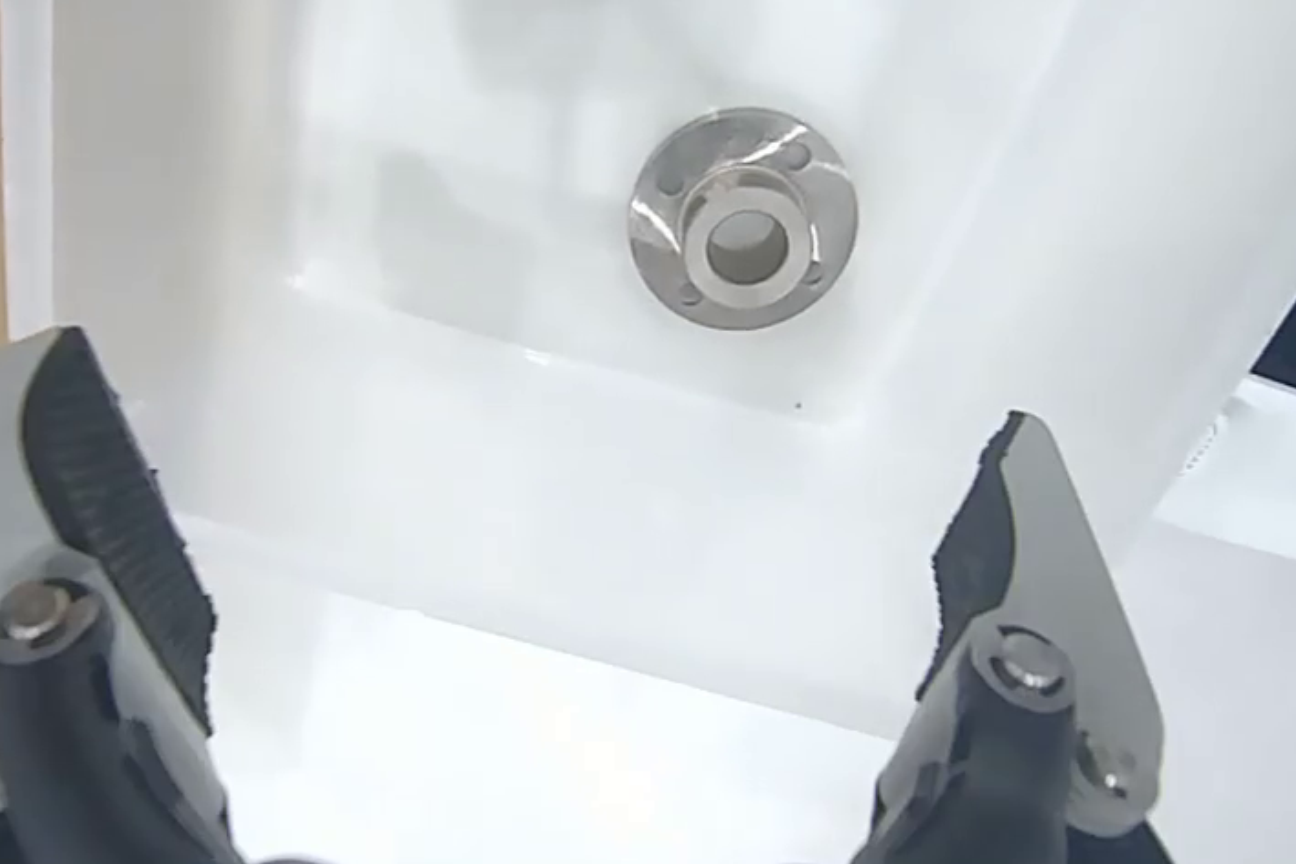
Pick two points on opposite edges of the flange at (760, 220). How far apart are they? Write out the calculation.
True span ≈ 5.6 cm
Edges: (627, 220), (858, 220)
Span in pixels = 858 - 627 = 231 px
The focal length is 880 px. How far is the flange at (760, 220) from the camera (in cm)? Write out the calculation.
Distance = focal length · true span / span in pixels = 880 · 5.6 / 231 = 21.3 cm
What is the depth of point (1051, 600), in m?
0.089
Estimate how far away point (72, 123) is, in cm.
14.0
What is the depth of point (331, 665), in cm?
31.2
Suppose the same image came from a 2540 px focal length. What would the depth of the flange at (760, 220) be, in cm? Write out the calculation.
Distance = focal length · true span / span in pixels = 2540 · 5.6 / 231 = 61.6 cm
